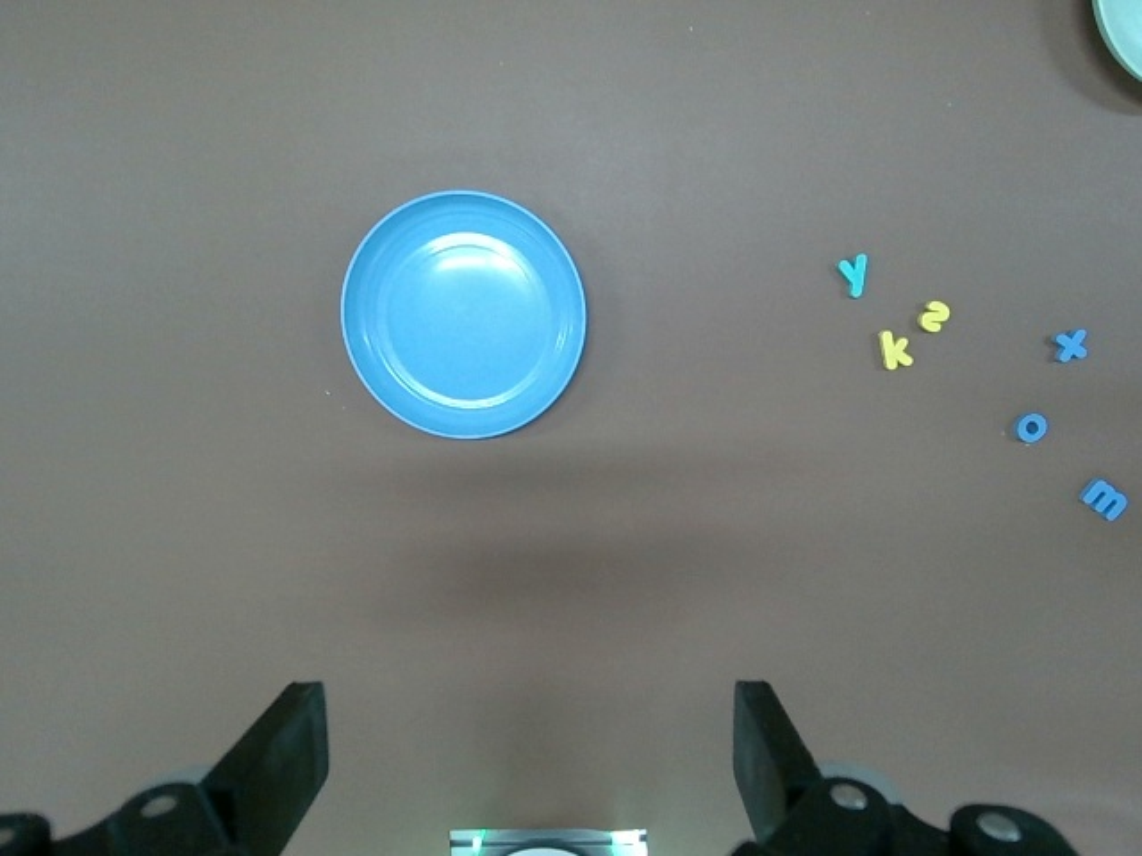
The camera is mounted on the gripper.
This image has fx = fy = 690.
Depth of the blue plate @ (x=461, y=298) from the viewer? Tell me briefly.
Around 56.9cm.
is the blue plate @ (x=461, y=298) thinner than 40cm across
yes
